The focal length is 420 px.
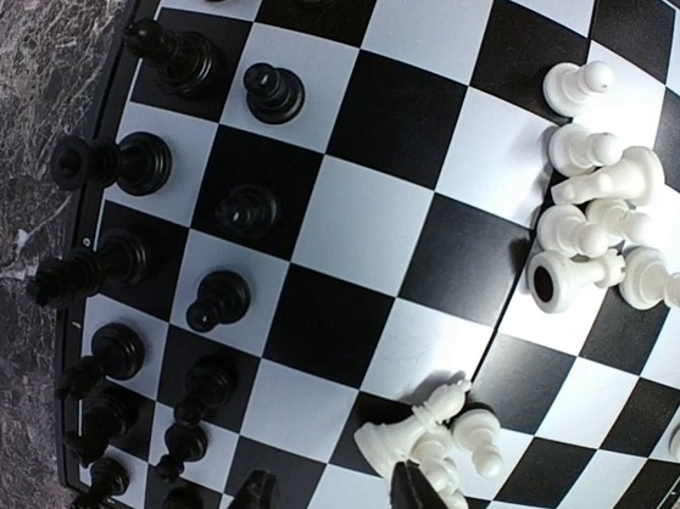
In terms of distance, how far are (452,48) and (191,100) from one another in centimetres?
7.6

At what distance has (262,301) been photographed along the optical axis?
120mm

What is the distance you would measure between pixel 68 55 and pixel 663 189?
0.713 ft

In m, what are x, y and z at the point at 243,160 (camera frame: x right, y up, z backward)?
(-0.027, 0.027, -0.113)

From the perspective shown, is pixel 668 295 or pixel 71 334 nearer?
pixel 668 295

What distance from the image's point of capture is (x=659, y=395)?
12.0cm

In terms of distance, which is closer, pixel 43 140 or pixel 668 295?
pixel 668 295

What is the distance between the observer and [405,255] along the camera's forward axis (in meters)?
0.116

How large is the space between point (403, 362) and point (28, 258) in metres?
0.154

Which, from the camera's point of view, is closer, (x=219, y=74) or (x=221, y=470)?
(x=219, y=74)

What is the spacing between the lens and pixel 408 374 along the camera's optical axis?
0.122 metres

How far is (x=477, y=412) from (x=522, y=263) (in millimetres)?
48

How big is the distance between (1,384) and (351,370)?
0.179m

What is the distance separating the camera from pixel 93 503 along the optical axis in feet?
0.381

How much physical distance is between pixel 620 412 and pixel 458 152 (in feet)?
0.363

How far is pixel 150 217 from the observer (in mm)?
118

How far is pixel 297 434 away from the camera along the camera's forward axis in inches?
5.06

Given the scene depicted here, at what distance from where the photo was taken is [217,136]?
0.369ft

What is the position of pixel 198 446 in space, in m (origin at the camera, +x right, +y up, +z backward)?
(-0.048, -0.065, -0.126)

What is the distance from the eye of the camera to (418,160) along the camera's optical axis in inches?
4.37

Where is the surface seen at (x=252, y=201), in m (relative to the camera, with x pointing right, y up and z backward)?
(-0.022, 0.014, -0.106)
